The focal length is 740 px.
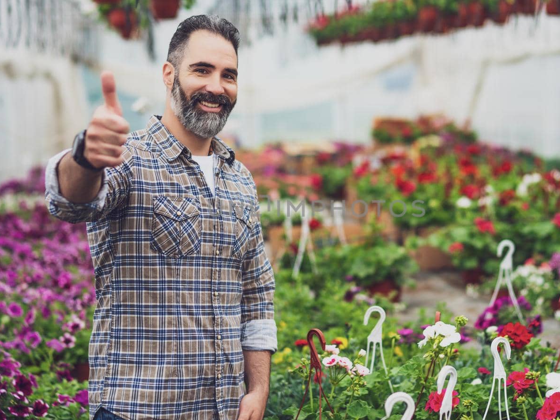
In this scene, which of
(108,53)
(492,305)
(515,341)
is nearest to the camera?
(515,341)

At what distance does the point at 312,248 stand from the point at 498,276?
1.27 metres

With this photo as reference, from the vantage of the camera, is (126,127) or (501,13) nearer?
(126,127)

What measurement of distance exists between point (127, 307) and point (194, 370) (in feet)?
0.66

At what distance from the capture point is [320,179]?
22.9 ft

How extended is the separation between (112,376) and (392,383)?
117cm

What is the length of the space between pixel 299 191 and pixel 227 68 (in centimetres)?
556

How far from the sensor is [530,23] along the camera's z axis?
10213 millimetres

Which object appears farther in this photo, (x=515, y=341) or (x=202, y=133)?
(x=515, y=341)

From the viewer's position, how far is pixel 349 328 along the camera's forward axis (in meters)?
3.31

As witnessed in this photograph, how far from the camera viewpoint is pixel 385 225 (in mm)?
5104

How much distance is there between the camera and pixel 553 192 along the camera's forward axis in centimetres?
543

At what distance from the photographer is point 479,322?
2.89m

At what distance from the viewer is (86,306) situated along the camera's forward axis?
3683mm

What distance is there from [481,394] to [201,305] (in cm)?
96

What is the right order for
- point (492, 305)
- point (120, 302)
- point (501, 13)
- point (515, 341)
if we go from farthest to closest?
point (501, 13) → point (492, 305) → point (515, 341) → point (120, 302)

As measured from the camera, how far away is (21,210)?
270 inches

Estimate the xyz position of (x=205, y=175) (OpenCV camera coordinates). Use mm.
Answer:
(-176, -83, 1755)

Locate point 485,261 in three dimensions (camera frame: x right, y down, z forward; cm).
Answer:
(145, 37, 513)

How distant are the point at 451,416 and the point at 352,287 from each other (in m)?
2.07

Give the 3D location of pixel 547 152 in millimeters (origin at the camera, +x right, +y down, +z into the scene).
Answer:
(4177, -907, 11318)

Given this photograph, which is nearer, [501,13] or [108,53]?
[501,13]

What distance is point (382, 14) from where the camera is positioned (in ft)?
30.2
